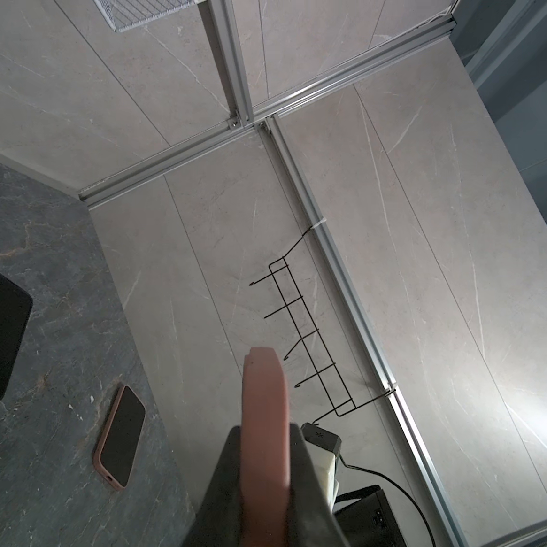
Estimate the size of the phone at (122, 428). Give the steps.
Actual span ≈ 14.7 cm
Opposite edges: (107, 480), (133, 391)
Apparent span = sqrt((133 - 107)^2 + (480 - 391)^2) = 93 px
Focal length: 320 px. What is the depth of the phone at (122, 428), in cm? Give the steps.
Depth = focal length * actual span / apparent span = 320 * 14.7 / 93 = 50.6 cm
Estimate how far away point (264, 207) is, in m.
0.757
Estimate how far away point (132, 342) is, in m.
0.683
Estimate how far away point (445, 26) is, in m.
0.731
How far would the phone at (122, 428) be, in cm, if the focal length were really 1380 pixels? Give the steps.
Depth = focal length * actual span / apparent span = 1380 * 14.7 / 93 = 218.1 cm
